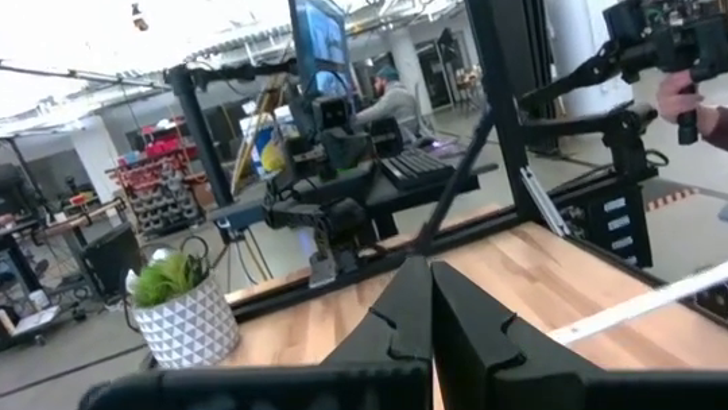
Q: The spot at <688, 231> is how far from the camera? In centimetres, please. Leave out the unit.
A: 218.6
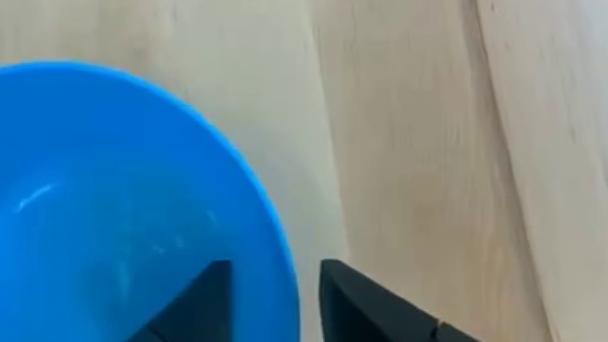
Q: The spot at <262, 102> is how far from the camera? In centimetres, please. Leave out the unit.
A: 15.7
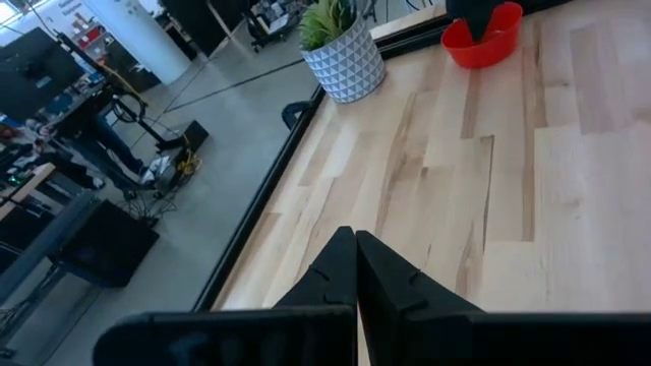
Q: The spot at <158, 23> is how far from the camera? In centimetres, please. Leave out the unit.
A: 492.4
